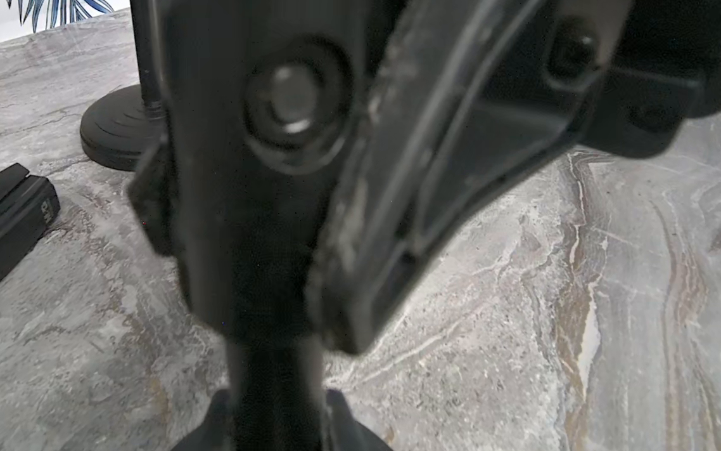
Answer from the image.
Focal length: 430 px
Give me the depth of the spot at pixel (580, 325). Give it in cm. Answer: Around 23.9 centimeters
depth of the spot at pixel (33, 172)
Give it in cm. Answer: Around 26.0 centimeters
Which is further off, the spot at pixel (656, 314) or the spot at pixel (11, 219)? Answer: The spot at pixel (656, 314)
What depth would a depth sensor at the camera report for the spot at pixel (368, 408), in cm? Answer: Around 18.7 centimeters
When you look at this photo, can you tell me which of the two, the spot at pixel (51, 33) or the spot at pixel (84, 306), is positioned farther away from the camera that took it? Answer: The spot at pixel (51, 33)
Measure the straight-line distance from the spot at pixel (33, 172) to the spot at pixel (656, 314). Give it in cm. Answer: Around 38.1 centimeters
